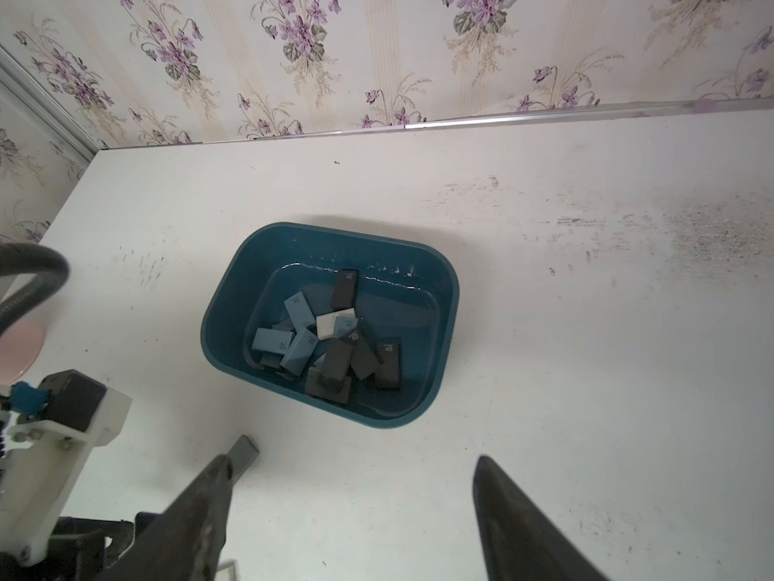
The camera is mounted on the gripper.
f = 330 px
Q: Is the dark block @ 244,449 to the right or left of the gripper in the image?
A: Left.
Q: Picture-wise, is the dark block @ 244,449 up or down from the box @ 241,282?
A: Down.
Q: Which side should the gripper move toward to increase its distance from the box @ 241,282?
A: Right.
